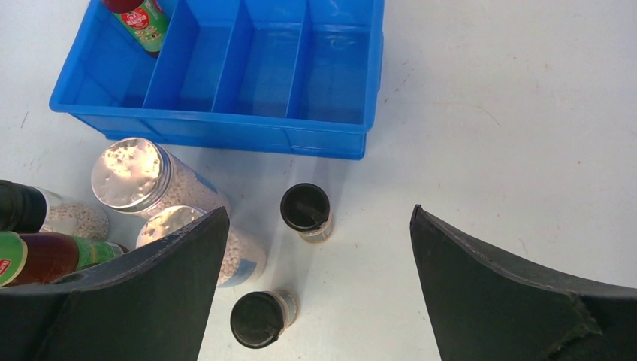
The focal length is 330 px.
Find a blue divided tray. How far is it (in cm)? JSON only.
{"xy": [259, 83], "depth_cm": 42.7}
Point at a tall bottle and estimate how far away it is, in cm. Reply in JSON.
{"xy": [43, 256], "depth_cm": 25.8}
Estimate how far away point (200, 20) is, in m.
0.448
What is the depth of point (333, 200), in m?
0.374
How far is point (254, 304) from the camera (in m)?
0.247
